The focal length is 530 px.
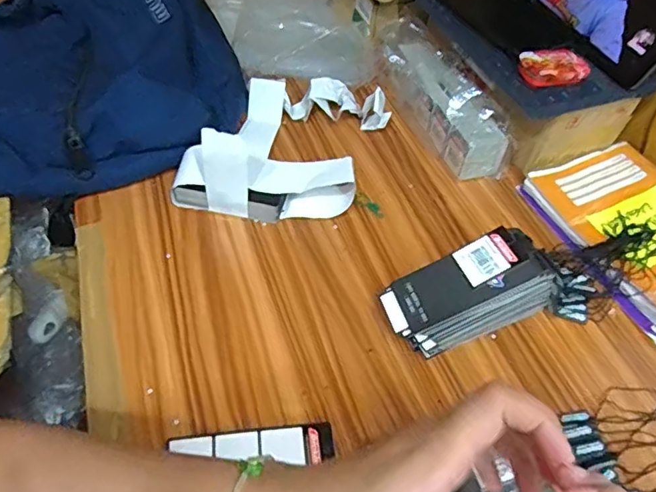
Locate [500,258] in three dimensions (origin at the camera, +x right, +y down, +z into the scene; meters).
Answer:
(0.138, 0.008, 0.443)

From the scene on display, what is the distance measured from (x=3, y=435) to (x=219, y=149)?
277mm

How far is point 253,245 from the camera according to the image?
0.533m

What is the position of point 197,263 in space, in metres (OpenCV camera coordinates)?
(-0.127, 0.015, 0.518)

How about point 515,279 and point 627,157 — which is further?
point 627,157

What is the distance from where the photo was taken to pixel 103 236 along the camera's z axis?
0.519 metres

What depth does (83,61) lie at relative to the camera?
596mm

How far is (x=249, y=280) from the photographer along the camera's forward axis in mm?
512

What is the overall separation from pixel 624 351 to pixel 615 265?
3.22 inches

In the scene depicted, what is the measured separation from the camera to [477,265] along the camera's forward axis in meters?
0.445

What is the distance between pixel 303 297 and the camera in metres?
0.507

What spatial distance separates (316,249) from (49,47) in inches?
16.13

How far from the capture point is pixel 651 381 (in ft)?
1.576

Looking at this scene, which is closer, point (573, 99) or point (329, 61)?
point (573, 99)

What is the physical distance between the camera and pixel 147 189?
0.558 m

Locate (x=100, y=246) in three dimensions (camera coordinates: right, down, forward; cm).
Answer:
(-22.2, -0.1, 51.2)

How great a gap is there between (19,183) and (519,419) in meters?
0.503

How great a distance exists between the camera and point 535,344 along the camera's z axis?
48.9cm

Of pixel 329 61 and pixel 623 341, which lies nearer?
pixel 623 341

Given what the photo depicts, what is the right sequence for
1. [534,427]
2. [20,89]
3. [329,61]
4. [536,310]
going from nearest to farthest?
[534,427] → [536,310] → [20,89] → [329,61]

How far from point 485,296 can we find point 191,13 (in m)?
0.475

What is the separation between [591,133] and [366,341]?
34.5cm

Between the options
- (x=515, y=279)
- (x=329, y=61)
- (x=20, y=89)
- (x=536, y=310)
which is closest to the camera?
(x=515, y=279)
